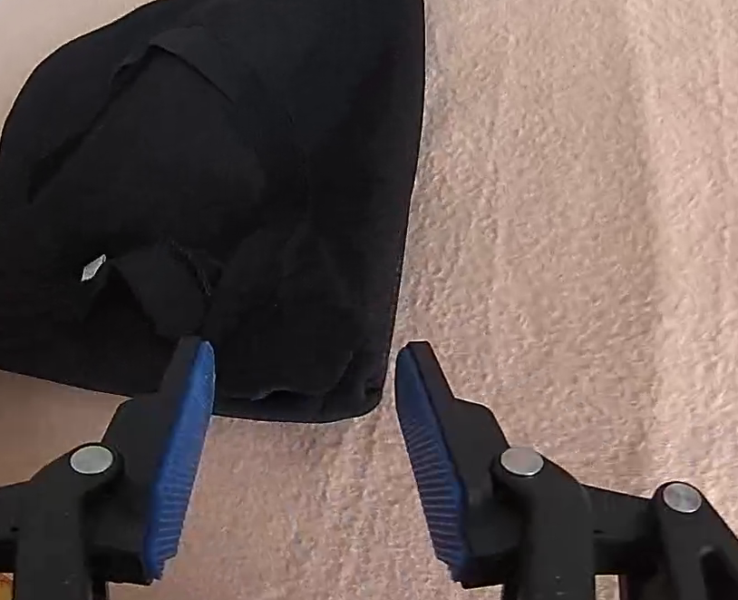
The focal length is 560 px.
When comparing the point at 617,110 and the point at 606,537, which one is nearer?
the point at 606,537

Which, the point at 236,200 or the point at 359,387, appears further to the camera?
the point at 236,200

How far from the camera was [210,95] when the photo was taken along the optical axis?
0.613 feet

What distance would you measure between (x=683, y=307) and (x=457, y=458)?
9.1 centimetres

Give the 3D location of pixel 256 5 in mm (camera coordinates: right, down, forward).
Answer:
(-43, -117, 199)

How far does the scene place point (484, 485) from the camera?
8.2 centimetres

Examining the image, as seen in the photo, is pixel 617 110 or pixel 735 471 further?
pixel 617 110

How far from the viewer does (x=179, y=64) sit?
0.192 m

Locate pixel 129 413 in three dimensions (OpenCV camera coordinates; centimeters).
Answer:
(-4.1, 2.1, 9.0)

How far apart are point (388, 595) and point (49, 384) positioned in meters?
0.169

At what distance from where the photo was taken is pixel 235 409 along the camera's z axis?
0.526 ft

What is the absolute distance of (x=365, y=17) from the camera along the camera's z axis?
0.190m

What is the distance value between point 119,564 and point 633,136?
0.173 meters

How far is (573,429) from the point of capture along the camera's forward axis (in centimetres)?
13.9

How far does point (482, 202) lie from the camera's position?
0.171 metres

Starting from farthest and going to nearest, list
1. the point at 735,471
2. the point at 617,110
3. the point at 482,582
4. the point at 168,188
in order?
the point at 168,188, the point at 617,110, the point at 735,471, the point at 482,582

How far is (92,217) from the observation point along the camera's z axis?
7.82 inches

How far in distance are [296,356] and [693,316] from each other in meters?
0.111

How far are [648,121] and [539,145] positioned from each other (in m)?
0.038

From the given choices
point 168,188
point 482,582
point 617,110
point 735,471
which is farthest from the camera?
point 168,188

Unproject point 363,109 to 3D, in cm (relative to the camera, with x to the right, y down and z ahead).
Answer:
(-0.1, -6.2, 17.8)

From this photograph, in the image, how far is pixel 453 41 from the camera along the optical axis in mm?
197

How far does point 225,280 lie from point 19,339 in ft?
0.392
